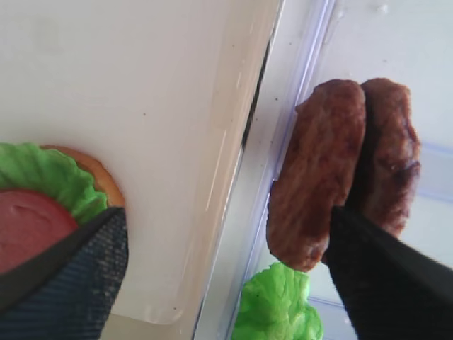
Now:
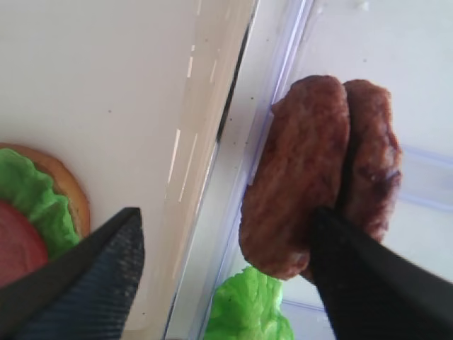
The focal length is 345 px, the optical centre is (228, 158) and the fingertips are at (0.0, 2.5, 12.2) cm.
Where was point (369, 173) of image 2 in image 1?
[389, 163]
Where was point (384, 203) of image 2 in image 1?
[404, 191]
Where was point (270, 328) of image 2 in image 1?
[299, 319]
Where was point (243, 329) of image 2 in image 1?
[271, 324]
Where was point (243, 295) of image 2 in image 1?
[271, 291]
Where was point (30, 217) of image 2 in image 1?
[72, 212]
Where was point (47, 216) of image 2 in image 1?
[87, 211]
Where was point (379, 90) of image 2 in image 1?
[398, 87]
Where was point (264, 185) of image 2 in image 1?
[288, 183]
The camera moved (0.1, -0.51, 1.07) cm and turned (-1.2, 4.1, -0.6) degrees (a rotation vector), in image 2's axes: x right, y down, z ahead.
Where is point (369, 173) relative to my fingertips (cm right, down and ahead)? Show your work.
Match in image 1: (389, 163)
Lens distortion: small
Corrected for the turn = (389, 163) rotated by (1.2, -4.1, 0.6) degrees = (360, 157)
Disparity in y = 157 - 173 = -16 px
Pixels from centre = 157 - 158 = -1 px
Depth = (focal length · move down - pixels from centre · move ahead) / disparity = (345 · (-0.51) - (-1) · 1.07) / (-16) = (-175.95 - (-1.07)) / (-16) = -174.88 / (-16) = 10.9 cm
Right of the camera = (x - centre x) · depth / focal length = (369 - 228) · 10.9 / 345 = 4.5 cm
Down from the camera = (y - centre y) · depth / focal length = (173 - 158) · 10.9 / 345 = 0.5 cm
Offset = (right, down, depth) - fingertips = (4.5, 0.5, 10.9) - (0.0, 2.5, 12.2) = (4.5, -2.0, -1.3) cm
Would closing now pinch that exact spot? no
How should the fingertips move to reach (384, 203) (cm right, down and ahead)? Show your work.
Match in image 1: (404, 191)
Lens distortion: small
Corrected for the turn = (404, 191) rotated by (1.2, -4.1, 0.6) degrees = (373, 184)
Disparity in y = 184 - 203 = -19 px
Pixels from centre = 184 - 158 = 26 px
Depth = (focal length · move down - pixels from centre · move ahead) / disparity = (345 · (-0.51) - 26 · 1.07) / (-19) = (-175.95 - 27.82) / (-19) = -203.77 / (-19) = 10.7 cm
Right of the camera = (x - centre x) · depth / focal length = (384 - 228) · 10.7 / 345 = 4.8 cm
Down from the camera = (y - centre y) · depth / focal length = (203 - 158) · 10.7 / 345 = 1.4 cm
Offset = (right, down, depth) - fingertips = (4.8, 1.4, 10.7) - (0.0, 2.5, 12.2) = (4.8, -1.1, -1.5) cm
Would closing now pinch that exact spot? maybe
